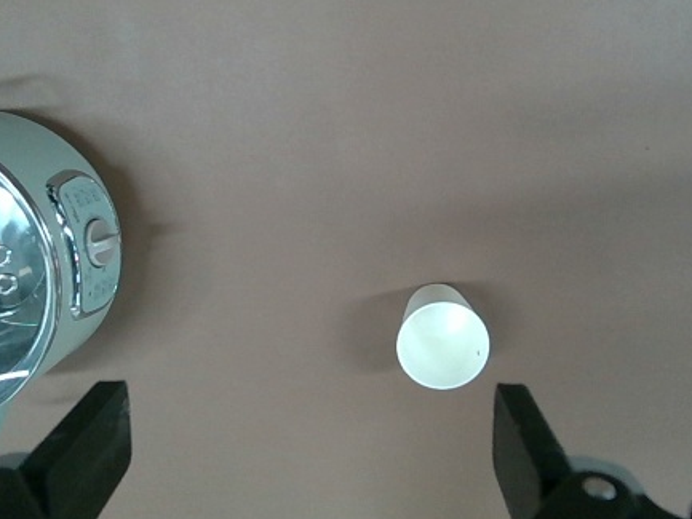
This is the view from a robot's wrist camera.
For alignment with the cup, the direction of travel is right.
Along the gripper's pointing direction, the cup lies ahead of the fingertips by 14 inches.
